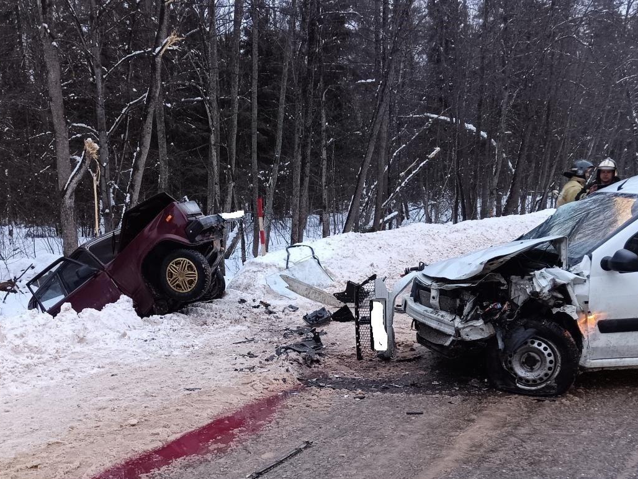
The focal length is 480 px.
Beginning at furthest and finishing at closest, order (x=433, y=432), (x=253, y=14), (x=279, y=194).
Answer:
1. (x=279, y=194)
2. (x=253, y=14)
3. (x=433, y=432)

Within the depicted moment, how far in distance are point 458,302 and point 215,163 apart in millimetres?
12071

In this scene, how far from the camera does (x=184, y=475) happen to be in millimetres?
3164

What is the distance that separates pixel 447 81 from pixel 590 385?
66.4 ft

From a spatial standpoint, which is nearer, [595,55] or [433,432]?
[433,432]

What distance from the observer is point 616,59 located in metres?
28.1

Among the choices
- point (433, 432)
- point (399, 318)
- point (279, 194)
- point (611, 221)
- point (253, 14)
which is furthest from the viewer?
point (279, 194)

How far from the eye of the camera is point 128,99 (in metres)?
15.4

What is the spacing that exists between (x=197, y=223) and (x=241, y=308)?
1.59 m

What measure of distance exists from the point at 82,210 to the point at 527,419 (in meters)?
20.4

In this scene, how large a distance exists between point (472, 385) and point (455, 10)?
20.5 m

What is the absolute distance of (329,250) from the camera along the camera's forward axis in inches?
429

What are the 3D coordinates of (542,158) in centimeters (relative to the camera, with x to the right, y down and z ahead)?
(1315, -475, 2840)

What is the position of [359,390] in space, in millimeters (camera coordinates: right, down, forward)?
(384, 1454, 4593)

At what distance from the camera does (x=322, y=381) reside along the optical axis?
4.89 metres

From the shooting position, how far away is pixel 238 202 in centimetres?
2206

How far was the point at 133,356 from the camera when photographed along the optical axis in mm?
5728

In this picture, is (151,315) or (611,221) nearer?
(611,221)

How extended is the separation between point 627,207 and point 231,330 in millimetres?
5006

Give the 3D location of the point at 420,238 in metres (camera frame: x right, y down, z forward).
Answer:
(2.75, -0.02, 13.02)

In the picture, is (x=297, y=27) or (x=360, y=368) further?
(x=297, y=27)

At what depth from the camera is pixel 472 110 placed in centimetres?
2374

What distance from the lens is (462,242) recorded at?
1337 centimetres
